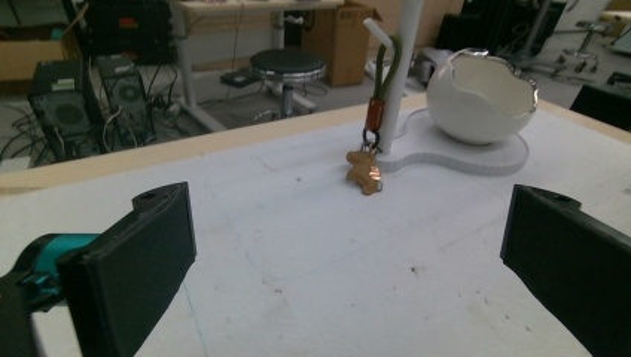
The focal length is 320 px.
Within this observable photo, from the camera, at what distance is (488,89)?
458 millimetres

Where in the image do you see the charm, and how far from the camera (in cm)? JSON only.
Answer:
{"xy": [365, 173], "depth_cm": 35.8}

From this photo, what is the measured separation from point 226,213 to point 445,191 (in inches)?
9.44

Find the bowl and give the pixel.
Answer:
(484, 95)

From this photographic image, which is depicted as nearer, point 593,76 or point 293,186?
point 293,186

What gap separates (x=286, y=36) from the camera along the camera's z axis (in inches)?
100.57

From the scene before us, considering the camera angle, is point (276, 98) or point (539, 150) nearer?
point (539, 150)

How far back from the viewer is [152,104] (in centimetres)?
184.8

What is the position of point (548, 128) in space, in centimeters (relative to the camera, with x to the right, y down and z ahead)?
(39.5, -8.2, 53.9)

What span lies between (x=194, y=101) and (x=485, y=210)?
5.720 ft

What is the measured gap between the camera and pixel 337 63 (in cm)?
233.5

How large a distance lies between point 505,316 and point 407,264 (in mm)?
79

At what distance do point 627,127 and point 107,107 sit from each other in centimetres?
262.3

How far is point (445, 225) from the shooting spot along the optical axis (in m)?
0.317

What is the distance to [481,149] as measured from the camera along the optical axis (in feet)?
1.393

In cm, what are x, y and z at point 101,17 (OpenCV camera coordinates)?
(-139.3, -105.3, 209.6)

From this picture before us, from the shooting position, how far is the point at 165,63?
7.834 ft

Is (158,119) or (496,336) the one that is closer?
(496,336)

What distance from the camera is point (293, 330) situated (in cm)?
21.7
